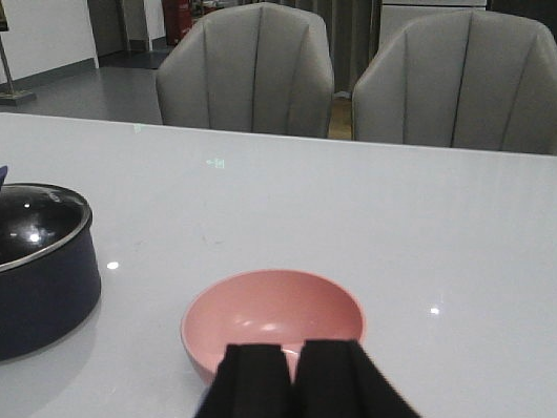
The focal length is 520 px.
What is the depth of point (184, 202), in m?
0.699
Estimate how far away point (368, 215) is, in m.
0.658
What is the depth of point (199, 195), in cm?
71.6
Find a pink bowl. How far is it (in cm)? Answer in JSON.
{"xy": [273, 309], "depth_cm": 43.5}
